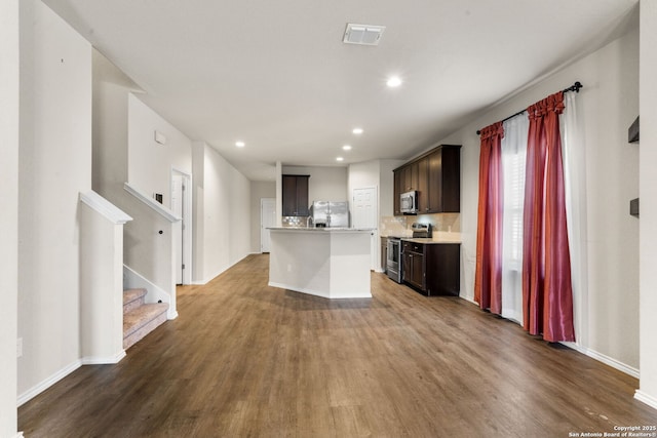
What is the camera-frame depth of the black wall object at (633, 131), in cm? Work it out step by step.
Edges: (637, 115), (637, 142)
Real size across the view ≈ 19.8 cm
Size in pixels = 142 - 115 = 27 px
Focal length ≈ 300 px
Distance from the camera = focal length × real size / size in pixels = 300 × 19.8 / 27 = 220.0 cm
